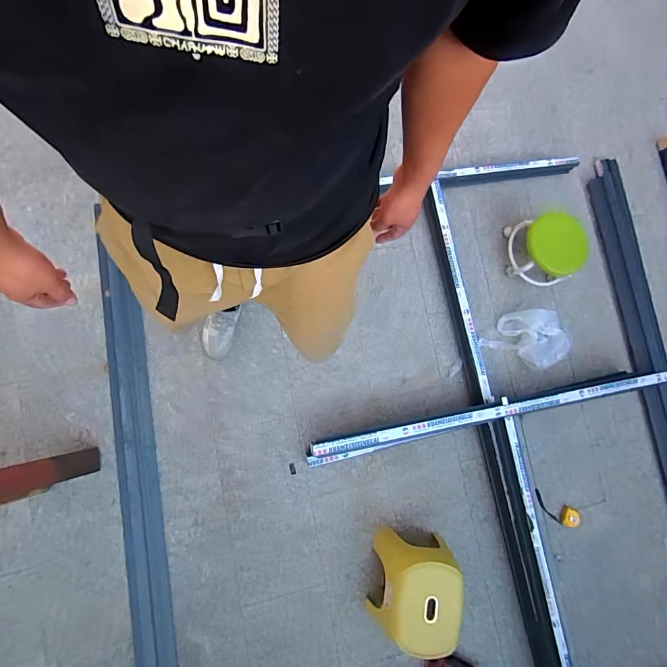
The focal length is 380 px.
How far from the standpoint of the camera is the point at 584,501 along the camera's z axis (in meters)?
1.522

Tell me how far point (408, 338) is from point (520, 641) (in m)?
1.212

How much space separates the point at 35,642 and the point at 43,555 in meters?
0.267

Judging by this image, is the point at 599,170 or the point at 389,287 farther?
the point at 599,170

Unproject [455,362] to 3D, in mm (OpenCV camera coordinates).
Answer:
(480, 113, 1495)

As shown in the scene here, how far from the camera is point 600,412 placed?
5.096ft

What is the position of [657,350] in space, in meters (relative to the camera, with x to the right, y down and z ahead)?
(1.309, 0.069, 1.533)

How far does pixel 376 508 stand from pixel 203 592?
66.0cm

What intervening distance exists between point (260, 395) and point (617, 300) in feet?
5.106

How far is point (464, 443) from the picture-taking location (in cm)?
149.2

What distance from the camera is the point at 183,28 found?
0.195 meters

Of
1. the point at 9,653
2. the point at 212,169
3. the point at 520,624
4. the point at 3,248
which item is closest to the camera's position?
the point at 212,169

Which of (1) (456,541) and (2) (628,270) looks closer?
(1) (456,541)

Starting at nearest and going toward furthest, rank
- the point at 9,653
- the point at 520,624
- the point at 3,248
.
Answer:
the point at 3,248 → the point at 9,653 → the point at 520,624

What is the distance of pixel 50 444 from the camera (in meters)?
1.267

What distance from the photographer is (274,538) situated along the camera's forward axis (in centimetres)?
134.4

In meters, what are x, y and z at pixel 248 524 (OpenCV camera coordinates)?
(-0.301, 0.674, 1.337)

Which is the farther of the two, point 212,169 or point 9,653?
point 9,653

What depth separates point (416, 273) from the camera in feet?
5.079

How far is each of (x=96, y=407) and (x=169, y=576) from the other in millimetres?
616

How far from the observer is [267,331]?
1.396m

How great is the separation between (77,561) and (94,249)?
1.073 m

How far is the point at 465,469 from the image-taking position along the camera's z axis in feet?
4.850
